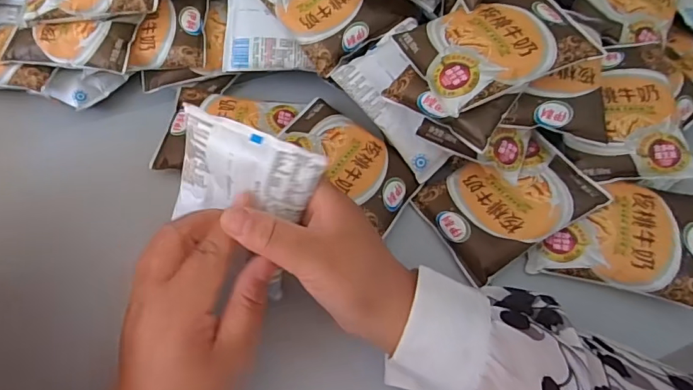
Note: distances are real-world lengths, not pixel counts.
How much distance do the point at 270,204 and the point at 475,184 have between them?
19.9 centimetres

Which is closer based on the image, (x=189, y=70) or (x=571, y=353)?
(x=571, y=353)

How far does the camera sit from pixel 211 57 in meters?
0.46

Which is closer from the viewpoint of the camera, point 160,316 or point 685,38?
point 160,316

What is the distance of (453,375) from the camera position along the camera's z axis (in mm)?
297

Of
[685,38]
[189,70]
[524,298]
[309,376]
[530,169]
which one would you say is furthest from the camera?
[685,38]

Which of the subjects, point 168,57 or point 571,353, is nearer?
point 571,353

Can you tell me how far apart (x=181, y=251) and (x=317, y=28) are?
257 millimetres

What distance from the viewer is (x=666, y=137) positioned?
40.4cm

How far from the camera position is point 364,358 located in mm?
364

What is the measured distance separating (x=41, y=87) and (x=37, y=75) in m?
0.01

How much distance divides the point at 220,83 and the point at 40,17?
169 millimetres

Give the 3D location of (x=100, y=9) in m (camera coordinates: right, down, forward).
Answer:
(-0.222, -0.168, 0.405)

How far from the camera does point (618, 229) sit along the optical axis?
391mm

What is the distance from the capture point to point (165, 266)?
0.896 ft

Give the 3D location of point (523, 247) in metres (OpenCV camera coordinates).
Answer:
(0.138, 0.039, 0.391)

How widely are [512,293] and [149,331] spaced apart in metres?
0.23

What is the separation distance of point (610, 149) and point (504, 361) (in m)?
0.22

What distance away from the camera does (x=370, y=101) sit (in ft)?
1.42

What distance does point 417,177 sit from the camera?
43.2 centimetres

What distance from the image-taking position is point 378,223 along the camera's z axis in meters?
0.40

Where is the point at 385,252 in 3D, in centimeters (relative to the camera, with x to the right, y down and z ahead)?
(2.4, 3.6, 31.2)

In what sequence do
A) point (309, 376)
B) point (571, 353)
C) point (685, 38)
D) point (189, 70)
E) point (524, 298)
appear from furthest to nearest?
point (685, 38) → point (189, 70) → point (309, 376) → point (524, 298) → point (571, 353)
